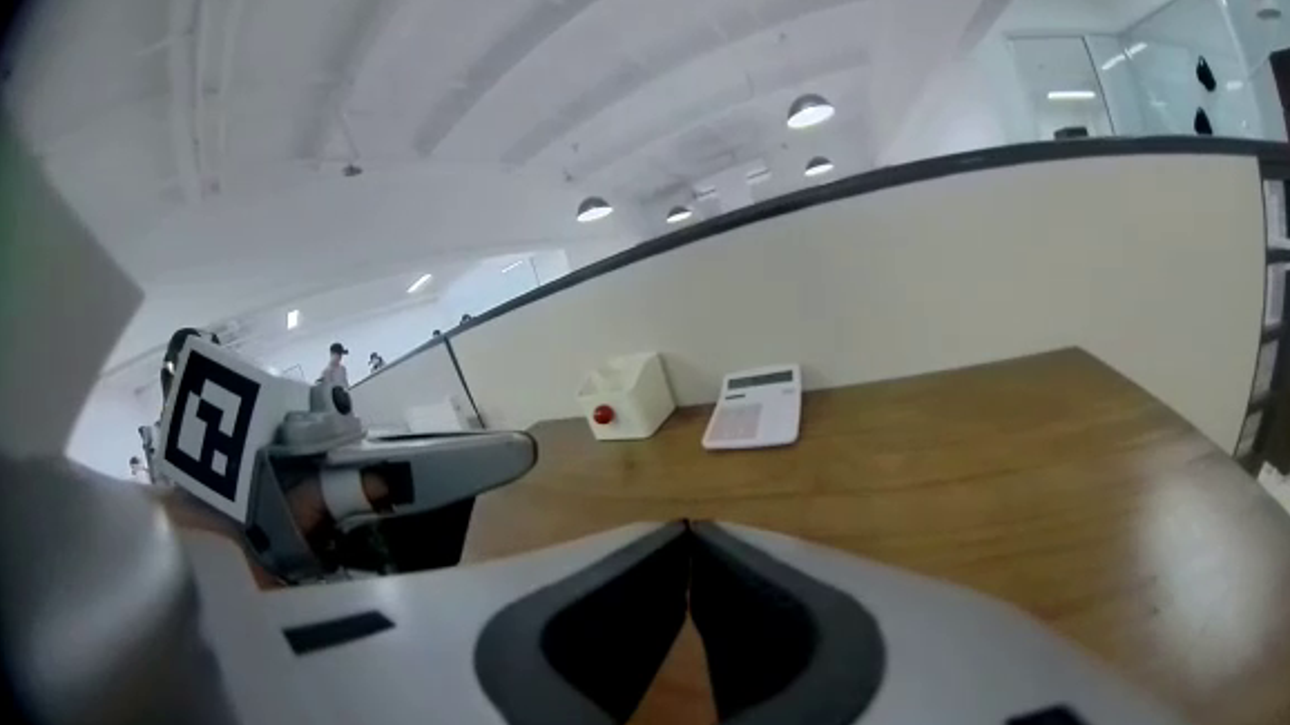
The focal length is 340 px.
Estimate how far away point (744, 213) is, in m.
0.450
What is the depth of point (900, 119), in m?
3.206
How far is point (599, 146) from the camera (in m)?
4.118
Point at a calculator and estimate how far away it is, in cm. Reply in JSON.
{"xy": [755, 407], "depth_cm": 43.6}
